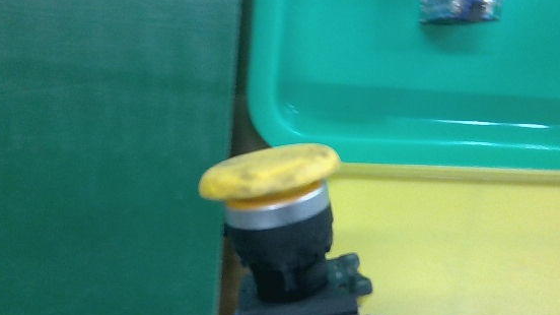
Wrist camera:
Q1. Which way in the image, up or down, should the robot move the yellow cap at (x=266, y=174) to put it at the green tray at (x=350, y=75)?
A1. Up.

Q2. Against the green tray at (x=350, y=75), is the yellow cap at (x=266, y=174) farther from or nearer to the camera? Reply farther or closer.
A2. Closer.

